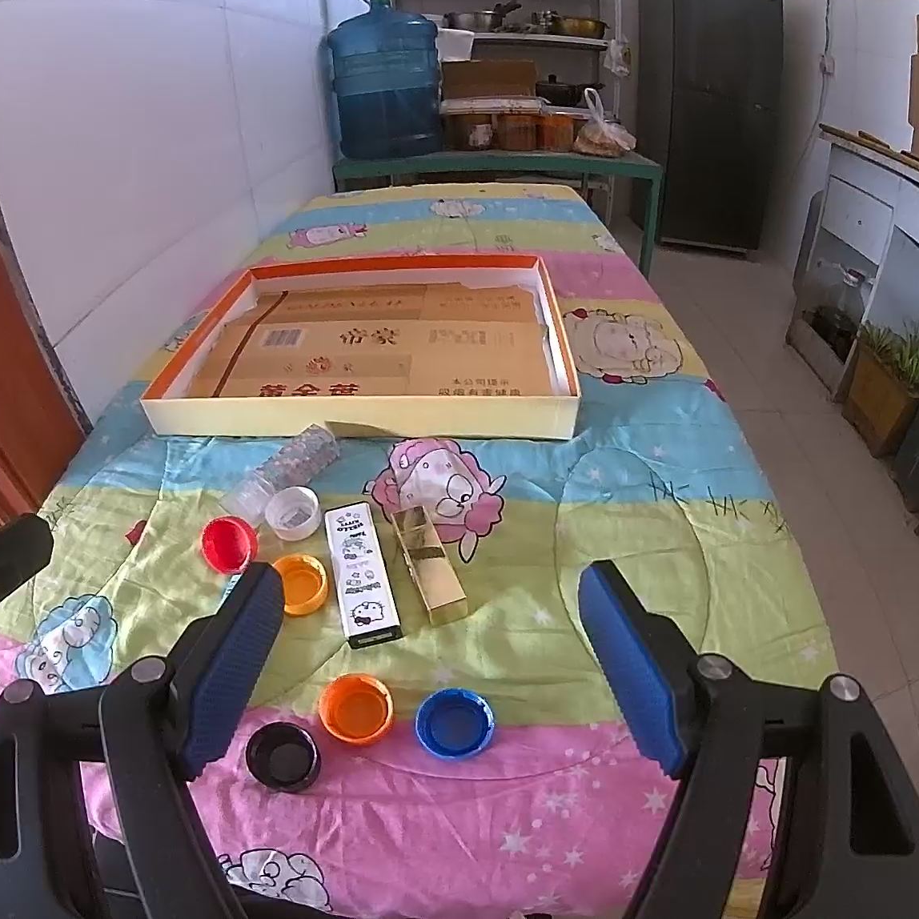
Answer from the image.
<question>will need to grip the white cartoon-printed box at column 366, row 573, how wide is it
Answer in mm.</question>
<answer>25</answer>
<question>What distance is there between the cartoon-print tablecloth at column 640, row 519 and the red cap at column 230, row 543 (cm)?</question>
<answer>22.2</answer>
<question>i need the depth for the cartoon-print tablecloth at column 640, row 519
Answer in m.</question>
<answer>0.251</answer>
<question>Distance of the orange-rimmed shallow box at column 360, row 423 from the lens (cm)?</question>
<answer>30.4</answer>
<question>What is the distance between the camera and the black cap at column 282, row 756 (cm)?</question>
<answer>16.7</answer>
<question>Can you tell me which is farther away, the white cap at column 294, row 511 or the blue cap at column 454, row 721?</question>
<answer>white cap</answer>
